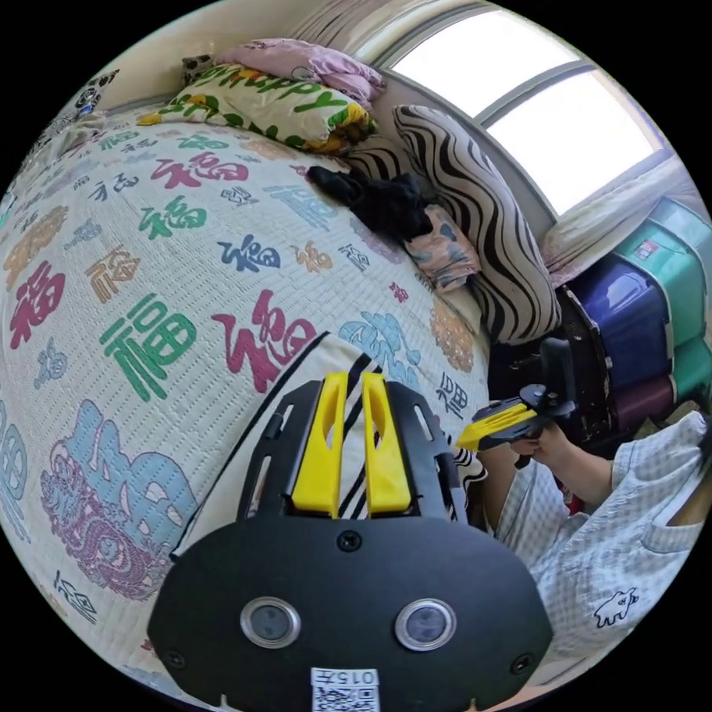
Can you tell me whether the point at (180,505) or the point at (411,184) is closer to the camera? the point at (180,505)
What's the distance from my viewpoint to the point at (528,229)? 590 mm
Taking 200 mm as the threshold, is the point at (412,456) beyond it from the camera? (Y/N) N
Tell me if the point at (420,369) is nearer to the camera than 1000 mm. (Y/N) Y
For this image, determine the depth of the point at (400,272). 533 mm
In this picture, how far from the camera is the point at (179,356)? 195 mm
